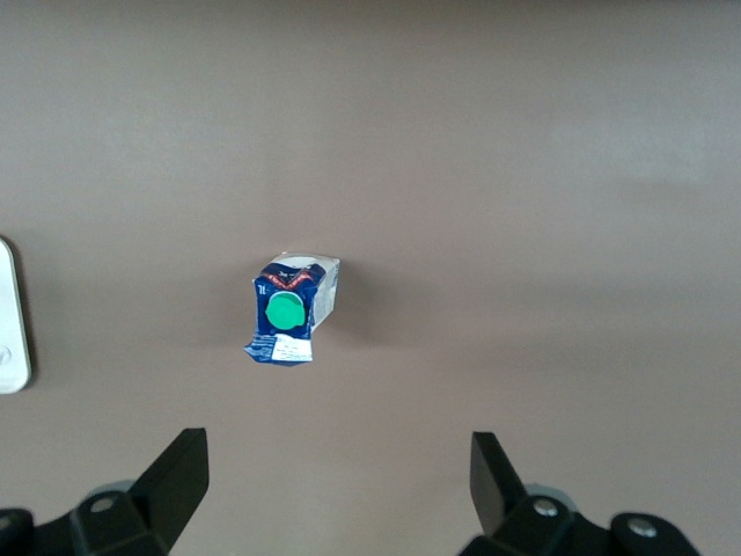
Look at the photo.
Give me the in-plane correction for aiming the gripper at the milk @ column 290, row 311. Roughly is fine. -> left by 6 centimetres; up by 0 centimetres
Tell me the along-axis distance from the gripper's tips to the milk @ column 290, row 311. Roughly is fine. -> about 24 centimetres
